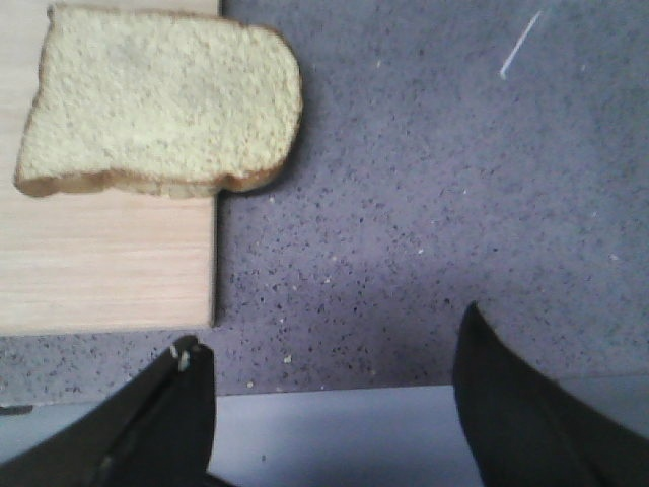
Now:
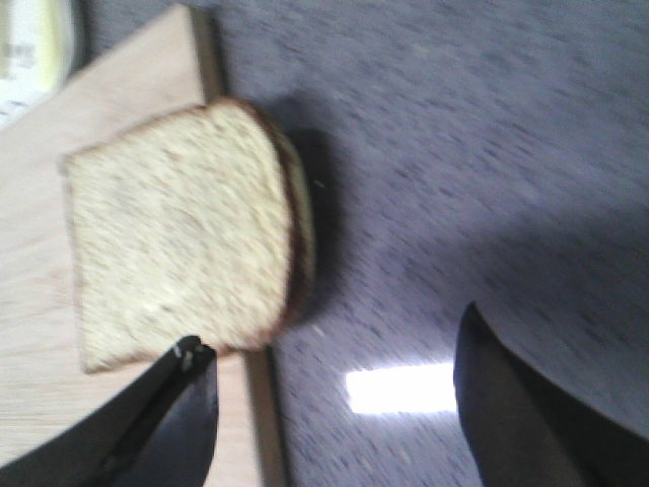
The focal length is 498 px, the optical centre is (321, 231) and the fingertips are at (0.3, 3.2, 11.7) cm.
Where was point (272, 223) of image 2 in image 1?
[286, 106]
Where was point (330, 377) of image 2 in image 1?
[273, 232]
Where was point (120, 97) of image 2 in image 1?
out of view
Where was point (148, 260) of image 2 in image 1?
[150, 103]
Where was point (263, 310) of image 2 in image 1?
[268, 158]
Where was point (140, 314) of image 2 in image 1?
[126, 140]
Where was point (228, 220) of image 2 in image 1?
[248, 96]
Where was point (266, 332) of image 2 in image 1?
[266, 171]
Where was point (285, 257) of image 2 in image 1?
[293, 129]
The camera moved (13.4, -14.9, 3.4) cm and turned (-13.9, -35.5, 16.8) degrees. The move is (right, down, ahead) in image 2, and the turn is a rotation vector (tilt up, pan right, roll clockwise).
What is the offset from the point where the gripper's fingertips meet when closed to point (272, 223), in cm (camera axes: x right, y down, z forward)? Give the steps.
Match in image 1: (286, 106)
Lens distortion: small
With the camera's turn undone = (286, 106) rotated by (13.9, 35.5, -16.8) degrees = (566, -99)
Disparity in y = -99 - 223 = -322 px
Pixels from centre = -99 - 231 = -330 px
Depth = (focal length * move down - pixels from centre * move ahead) / disparity = (498 * (-14.9) - (-330) * 3.4) / (-322) = (-7420.2 - (-1122)) / (-322) = -6298.2 / (-322) = 19.6 cm
Right of the camera = (x - centre x) * depth / focal length = (272 - 321) * 19.6 / 498 = -1.9 cm
Down from the camera = (y - centre y) * depth / focal length = (223 - 231) * 19.6 / 498 = -0.3 cm
Offset = (right, down, depth) - fingertips = (-1.9, -0.3, 19.6) - (0.3, 3.2, 11.7) = (-2.2, -3.5, 7.9) cm
Between the fingers? no
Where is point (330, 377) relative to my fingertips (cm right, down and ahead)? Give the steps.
Match in image 1: (273, 232)
Lens distortion: small
With the camera's turn undone = (273, 232) rotated by (13.9, 35.5, -16.8) degrees = (591, 62)
Disparity in y = 62 - 377 = -315 px
Pixels from centre = 62 - 231 = -169 px
Depth = (focal length * move down - pixels from centre * move ahead) / disparity = (498 * (-14.9) - (-169) * 3.4) / (-315) = (-7420.2 - (-574.6)) / (-315) = -6845.6 / (-315) = 21.7 cm
Right of the camera = (x - centre x) * depth / focal length = (330 - 321) * 21.7 / 498 = 0.4 cm
Down from the camera = (y - centre y) * depth / focal length = (377 - 231) * 21.7 / 498 = 6.4 cm
Offset = (right, down, depth) - fingertips = (0.4, 6.4, 21.7) - (0.3, 3.2, 11.7) = (0.1, 3.2, 10.0) cm
Between the fingers? no
